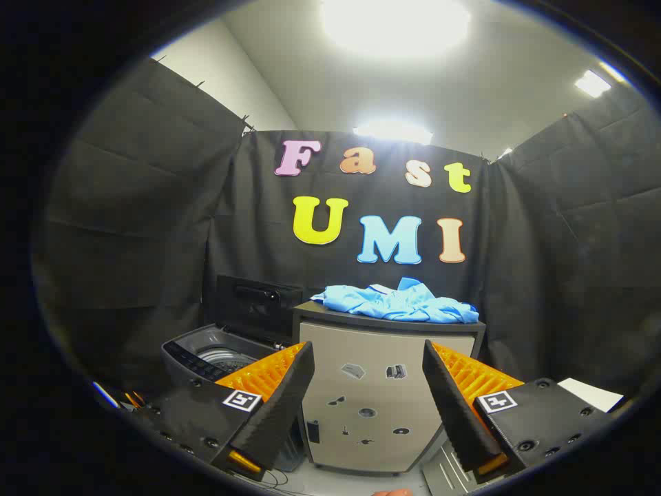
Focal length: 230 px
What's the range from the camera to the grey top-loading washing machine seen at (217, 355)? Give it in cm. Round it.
65 centimeters
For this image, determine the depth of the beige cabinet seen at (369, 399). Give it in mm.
387 millimeters
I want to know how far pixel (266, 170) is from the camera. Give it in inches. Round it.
51 inches
